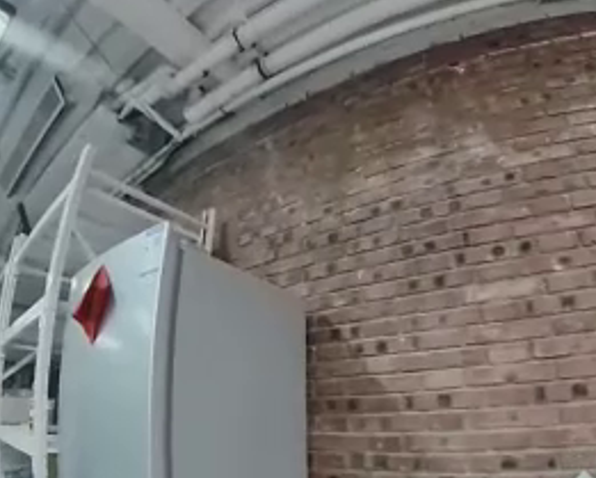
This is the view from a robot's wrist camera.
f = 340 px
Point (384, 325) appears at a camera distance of 3.3 ft.
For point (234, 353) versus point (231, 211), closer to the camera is point (234, 353).
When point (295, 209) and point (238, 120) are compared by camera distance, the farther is point (238, 120).
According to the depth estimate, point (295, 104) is 5.7 ft from the camera.
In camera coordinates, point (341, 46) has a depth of 4.6 ft.
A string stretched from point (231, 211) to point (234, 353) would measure 3.2 ft.
